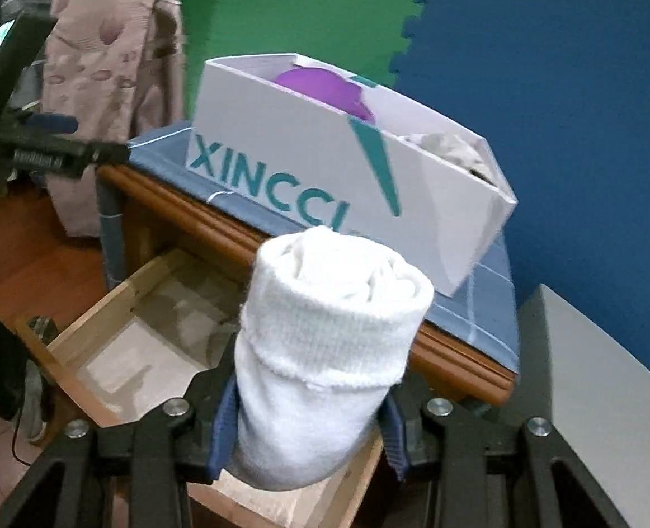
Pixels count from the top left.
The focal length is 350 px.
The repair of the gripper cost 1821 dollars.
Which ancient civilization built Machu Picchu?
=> The Inca
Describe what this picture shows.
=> A black gripper holds a rolled white cloth in front of a small piece of wooden furniture with its drawer open and a box on top.
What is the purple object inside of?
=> The purple object is inside a white box with green lettering.
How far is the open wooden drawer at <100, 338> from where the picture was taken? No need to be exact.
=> Estimated at 37 centimetres.
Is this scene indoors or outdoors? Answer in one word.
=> Indoors
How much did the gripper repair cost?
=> The repair cost 1821 dollars.
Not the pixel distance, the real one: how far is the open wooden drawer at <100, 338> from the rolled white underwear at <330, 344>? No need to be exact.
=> Close to 42 centimetres.
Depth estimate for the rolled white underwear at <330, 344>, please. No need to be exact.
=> I'd estimate 8 centimetres.
